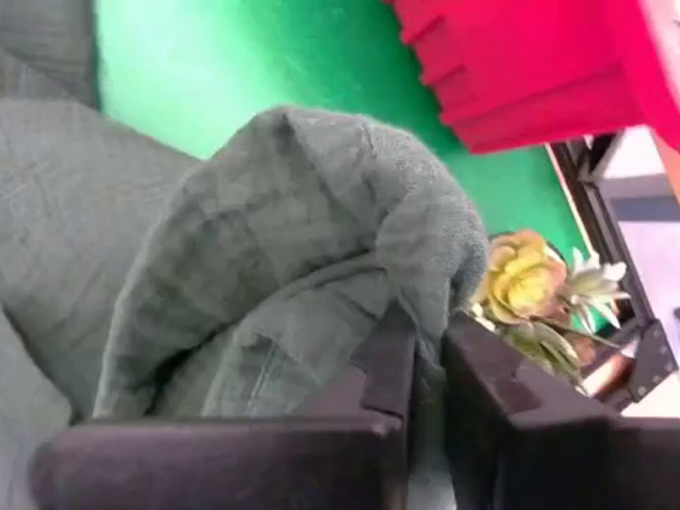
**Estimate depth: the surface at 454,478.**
approx. 8.5cm

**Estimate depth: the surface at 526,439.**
approx. 5.3cm

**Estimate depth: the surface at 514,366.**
approx. 7.0cm

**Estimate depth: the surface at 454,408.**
approx. 8.3cm

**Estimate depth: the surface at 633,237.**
approx. 40.6cm

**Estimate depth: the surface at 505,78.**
approx. 26.1cm

